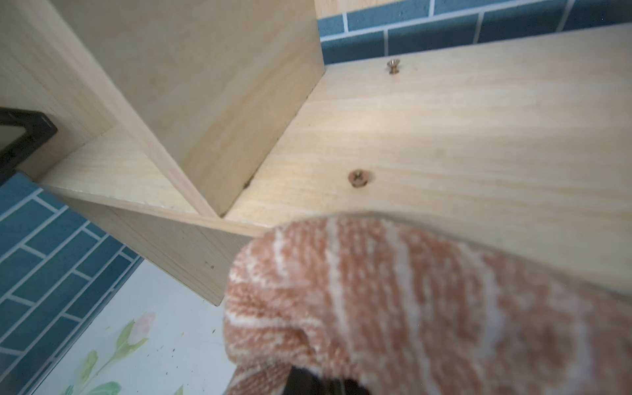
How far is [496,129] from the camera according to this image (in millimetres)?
101

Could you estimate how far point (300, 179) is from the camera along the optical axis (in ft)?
0.35

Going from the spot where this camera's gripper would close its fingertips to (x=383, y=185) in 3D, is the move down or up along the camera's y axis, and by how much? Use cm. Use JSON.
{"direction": "up", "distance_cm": 5.7}

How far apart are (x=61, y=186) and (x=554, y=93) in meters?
0.30

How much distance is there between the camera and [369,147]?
0.366 ft

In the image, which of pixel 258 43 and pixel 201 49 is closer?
pixel 201 49

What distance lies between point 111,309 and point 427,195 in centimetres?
57.2

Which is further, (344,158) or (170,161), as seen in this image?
(344,158)

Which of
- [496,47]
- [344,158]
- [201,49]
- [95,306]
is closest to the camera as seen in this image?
[201,49]

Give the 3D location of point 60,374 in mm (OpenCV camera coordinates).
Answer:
(-406, 258, 352)

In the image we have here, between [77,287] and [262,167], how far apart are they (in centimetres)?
55.5

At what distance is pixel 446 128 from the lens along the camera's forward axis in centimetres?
10.8

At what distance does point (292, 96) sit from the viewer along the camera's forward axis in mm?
144

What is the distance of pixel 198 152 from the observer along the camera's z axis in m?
0.09

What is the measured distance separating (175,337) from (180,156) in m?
0.38

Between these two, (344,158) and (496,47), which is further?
(496,47)

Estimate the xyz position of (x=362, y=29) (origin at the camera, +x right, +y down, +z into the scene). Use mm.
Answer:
(78, -262, 363)

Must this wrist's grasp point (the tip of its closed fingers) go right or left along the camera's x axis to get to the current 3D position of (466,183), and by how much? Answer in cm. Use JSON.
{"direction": "right", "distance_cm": 5.7}

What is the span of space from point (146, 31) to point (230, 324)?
3.65 inches

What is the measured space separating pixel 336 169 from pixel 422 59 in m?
0.12

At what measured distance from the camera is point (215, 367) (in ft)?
1.00

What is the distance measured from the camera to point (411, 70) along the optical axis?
0.512 feet

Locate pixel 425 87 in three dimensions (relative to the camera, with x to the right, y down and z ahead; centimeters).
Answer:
(6.9, -6.6, 13.8)

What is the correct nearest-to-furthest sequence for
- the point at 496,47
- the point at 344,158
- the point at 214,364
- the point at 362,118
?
the point at 344,158 < the point at 362,118 < the point at 496,47 < the point at 214,364

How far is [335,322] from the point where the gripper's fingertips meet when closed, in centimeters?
3.3

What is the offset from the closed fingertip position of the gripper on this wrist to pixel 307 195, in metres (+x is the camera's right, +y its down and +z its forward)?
(-0.004, -0.053, 0.003)

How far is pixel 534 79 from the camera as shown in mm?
118
